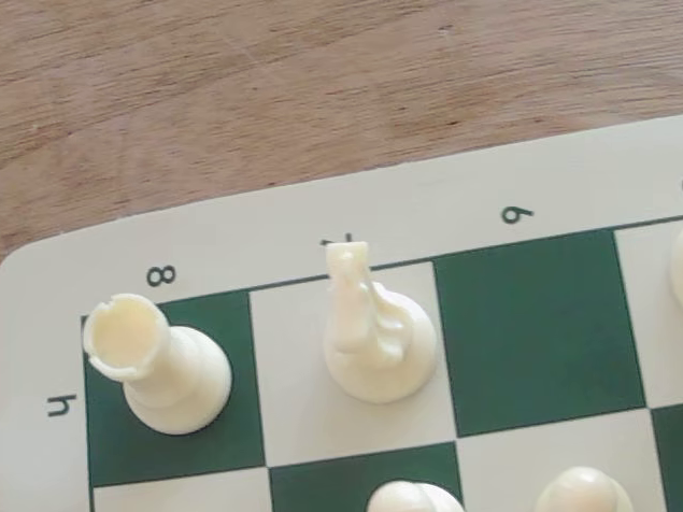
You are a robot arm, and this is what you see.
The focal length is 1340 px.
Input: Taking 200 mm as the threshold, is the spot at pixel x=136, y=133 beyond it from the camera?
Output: Yes.
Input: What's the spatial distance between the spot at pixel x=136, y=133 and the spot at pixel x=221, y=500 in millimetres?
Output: The actual distance between the spot at pixel x=136, y=133 and the spot at pixel x=221, y=500 is close to 86 mm.
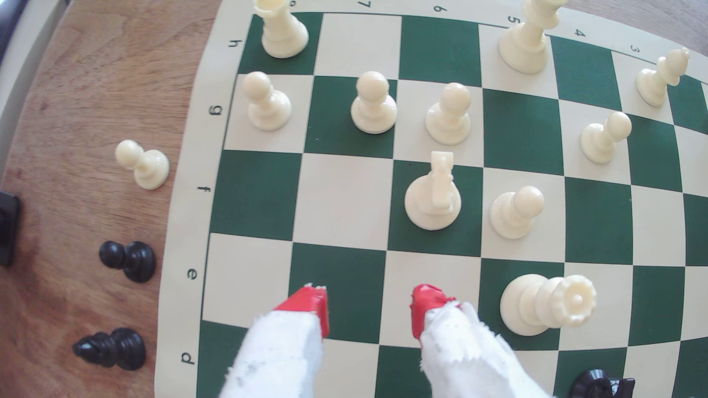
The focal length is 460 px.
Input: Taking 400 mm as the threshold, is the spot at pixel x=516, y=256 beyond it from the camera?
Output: No.
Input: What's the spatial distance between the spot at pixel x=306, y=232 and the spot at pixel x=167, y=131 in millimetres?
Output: The actual distance between the spot at pixel x=306, y=232 and the spot at pixel x=167, y=131 is close to 86 mm.
